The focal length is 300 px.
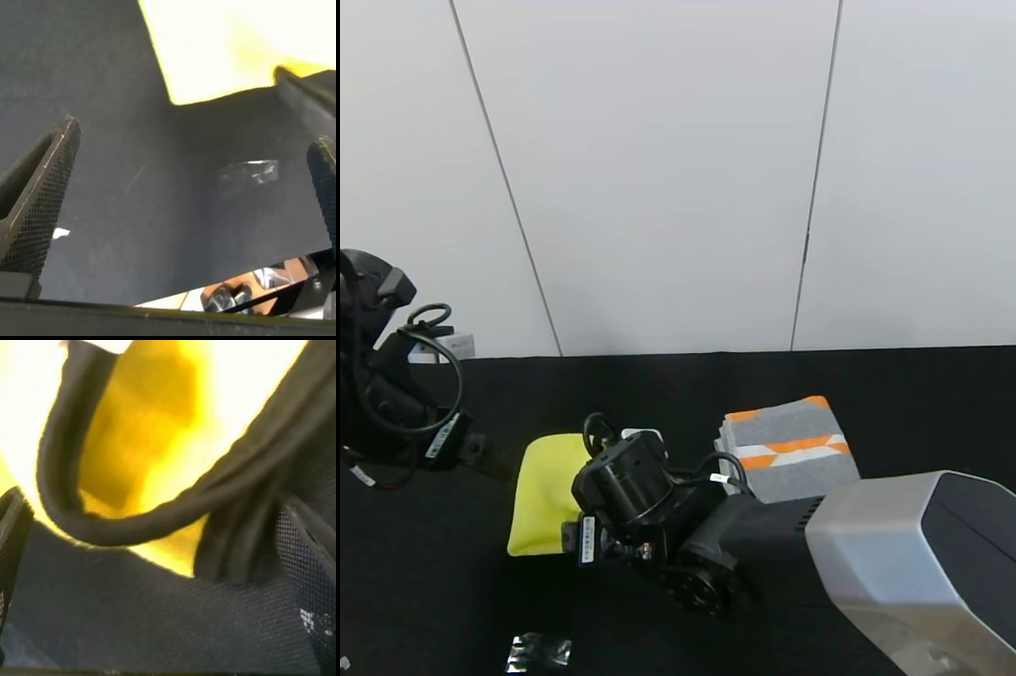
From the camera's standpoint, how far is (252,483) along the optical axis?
0.117 m

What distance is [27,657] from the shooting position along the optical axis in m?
0.170

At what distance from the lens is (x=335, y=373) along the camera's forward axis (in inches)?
4.66

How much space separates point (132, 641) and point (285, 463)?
0.109m

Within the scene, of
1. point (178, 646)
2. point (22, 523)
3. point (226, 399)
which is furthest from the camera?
point (178, 646)

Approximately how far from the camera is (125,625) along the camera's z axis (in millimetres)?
152

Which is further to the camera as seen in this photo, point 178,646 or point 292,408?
point 178,646

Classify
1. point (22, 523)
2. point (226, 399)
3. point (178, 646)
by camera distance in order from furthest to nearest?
point (178, 646), point (226, 399), point (22, 523)

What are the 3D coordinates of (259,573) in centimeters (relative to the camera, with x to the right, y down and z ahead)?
(3.8, 2.8, 13.4)

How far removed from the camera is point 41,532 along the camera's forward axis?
6.60 inches

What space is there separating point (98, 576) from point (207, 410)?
9.7 cm

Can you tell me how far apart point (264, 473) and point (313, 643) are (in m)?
0.058

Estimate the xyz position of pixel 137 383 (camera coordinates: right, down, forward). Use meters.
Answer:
(-0.013, -0.050, 0.122)

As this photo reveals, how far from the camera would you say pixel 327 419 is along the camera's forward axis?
0.126 m

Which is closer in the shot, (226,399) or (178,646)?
(226,399)

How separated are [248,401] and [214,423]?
1.4 cm

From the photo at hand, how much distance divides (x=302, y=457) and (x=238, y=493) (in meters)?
0.034

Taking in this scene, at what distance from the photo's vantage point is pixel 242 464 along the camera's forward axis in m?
0.115

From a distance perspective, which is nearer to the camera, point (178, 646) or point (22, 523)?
point (22, 523)

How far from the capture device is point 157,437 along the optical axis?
12.7 cm

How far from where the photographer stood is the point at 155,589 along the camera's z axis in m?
0.148

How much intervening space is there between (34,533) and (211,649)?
113 millimetres

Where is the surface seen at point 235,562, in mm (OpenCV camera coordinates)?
(28, 23, 132)
